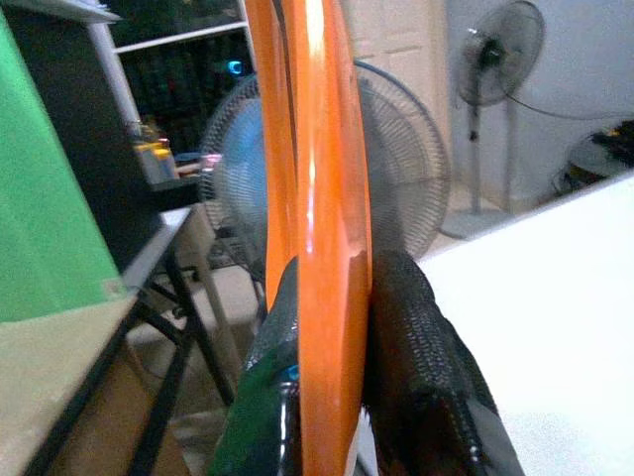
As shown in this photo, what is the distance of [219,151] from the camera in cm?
72.4

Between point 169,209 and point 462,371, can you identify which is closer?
point 462,371

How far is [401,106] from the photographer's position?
0.659 meters

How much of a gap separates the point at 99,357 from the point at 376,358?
1.500ft

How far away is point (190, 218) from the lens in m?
0.790

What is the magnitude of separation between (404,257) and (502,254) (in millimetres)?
404

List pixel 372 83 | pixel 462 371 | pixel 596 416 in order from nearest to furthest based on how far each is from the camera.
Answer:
pixel 462 371, pixel 596 416, pixel 372 83

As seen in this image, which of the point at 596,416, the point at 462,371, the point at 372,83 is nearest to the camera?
the point at 462,371

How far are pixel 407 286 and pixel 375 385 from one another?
19 mm

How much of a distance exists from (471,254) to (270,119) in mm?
356

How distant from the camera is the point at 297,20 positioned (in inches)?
2.57

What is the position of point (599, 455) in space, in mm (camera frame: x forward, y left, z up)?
(226, -159, -124)

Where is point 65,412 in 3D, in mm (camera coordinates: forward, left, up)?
(375, 236, -167)

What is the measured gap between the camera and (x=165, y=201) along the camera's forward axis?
79.6cm

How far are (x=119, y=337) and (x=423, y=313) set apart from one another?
487mm

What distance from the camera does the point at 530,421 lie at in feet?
0.827

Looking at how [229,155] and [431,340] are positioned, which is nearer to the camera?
[431,340]

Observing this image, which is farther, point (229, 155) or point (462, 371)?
point (229, 155)

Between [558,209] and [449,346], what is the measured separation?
53.5cm

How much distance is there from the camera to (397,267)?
0.078 m

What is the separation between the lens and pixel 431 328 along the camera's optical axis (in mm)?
64

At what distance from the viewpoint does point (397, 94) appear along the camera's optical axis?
2.140 ft

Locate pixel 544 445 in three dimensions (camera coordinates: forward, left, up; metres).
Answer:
(0.236, -0.134, -0.125)
